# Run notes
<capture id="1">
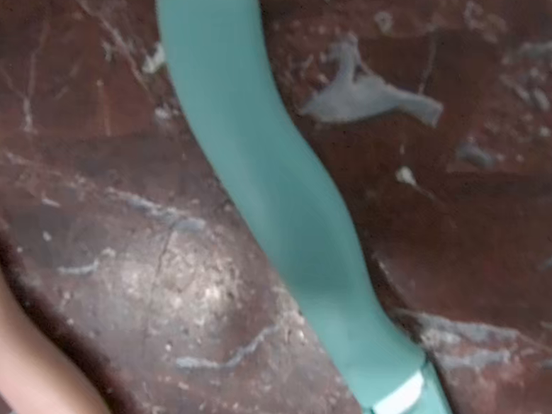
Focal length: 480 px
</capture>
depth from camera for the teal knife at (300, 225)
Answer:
Somewhere near 0.095 meters.
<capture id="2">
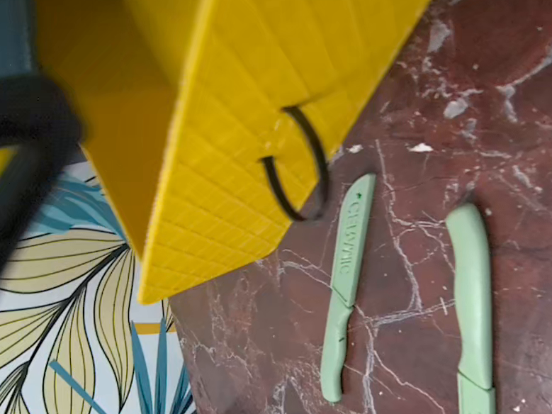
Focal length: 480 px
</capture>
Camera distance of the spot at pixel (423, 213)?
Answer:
About 0.247 meters.
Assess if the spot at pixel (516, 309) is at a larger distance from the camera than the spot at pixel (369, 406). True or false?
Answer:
False.
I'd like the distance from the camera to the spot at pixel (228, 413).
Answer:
Looks like 0.553 meters.
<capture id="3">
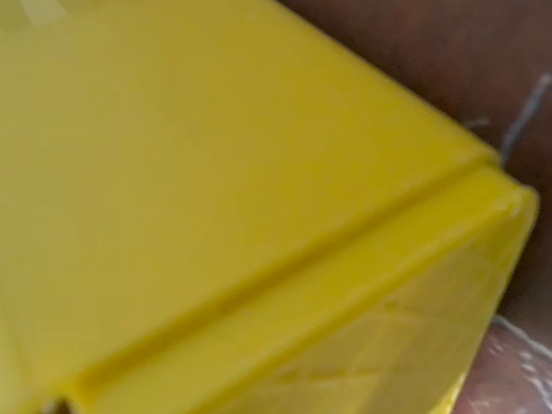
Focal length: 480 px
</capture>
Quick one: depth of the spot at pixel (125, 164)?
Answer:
0.066 meters from the camera.
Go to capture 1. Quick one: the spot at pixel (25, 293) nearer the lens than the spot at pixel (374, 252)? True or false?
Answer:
False.
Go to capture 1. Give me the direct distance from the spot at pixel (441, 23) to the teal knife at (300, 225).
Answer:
About 0.043 meters.
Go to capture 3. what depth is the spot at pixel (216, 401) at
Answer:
Looks like 0.048 meters.
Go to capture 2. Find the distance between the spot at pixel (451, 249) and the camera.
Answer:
0.235 meters from the camera.
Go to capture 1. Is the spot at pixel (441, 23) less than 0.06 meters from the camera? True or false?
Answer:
False.
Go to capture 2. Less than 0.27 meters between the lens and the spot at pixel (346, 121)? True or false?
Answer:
True.
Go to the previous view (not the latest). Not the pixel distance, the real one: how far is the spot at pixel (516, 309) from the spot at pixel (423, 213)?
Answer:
~0.066 meters
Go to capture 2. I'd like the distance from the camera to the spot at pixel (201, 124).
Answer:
Somewhere near 0.132 meters.
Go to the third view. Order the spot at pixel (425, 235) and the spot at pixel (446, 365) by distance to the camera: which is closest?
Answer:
The spot at pixel (425, 235).
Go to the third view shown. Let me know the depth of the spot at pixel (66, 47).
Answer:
About 0.087 meters.
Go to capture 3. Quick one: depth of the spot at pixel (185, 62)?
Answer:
Close to 0.084 meters.
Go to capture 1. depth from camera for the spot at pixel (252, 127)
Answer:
It's about 0.091 meters away.
